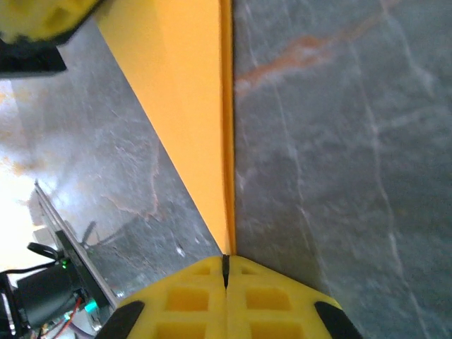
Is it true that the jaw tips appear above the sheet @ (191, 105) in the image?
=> no
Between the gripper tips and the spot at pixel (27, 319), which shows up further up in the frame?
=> the gripper tips
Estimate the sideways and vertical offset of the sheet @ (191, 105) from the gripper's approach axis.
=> left by 0.5 in, up by 2.0 in
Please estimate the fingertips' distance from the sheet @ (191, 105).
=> 2.2 in
